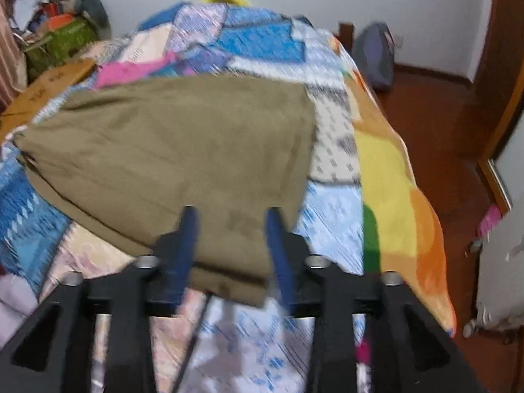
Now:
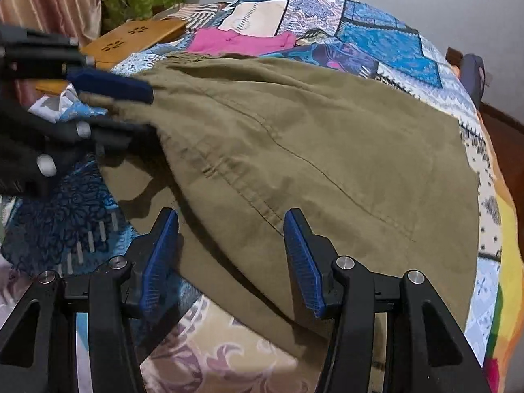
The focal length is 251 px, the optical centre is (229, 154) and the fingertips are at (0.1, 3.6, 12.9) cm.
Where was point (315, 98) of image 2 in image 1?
[158, 104]
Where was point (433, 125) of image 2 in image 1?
[274, 95]
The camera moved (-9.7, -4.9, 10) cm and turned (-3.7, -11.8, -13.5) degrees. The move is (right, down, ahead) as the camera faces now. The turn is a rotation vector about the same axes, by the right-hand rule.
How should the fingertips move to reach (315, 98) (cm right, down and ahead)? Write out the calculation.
Same point in image 1: (158, 104)
Lens distortion: too large to triangulate
Depth by eye ≈ 19.8 cm
Right of the camera ≈ 7.3 cm
Down from the camera ≈ -4.7 cm
Offset = (right, down, depth) - fingertips = (7.3, -4.7, 19.8) - (0.1, 3.6, 12.9) = (7.2, -8.3, 6.9) cm
Between the fingers? no
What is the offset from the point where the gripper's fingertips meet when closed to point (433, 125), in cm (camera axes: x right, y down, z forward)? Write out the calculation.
Same point in image 1: (274, 95)
Lens distortion: too large to triangulate
Depth by eye ≈ 22.0 cm
Right of the camera ≈ 24.0 cm
Down from the camera ≈ -3.4 cm
Offset = (right, down, depth) - fingertips = (24.0, -3.4, 22.0) - (0.1, 3.6, 12.9) = (23.9, -7.0, 9.1) cm
Between the fingers? no
